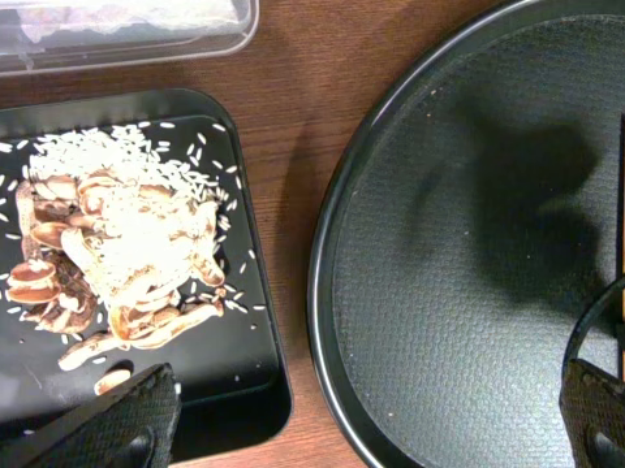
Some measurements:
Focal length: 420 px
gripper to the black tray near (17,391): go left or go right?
left
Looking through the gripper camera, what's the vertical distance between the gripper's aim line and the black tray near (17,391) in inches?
4.5 in down
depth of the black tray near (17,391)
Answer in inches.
roughly 9.4 in
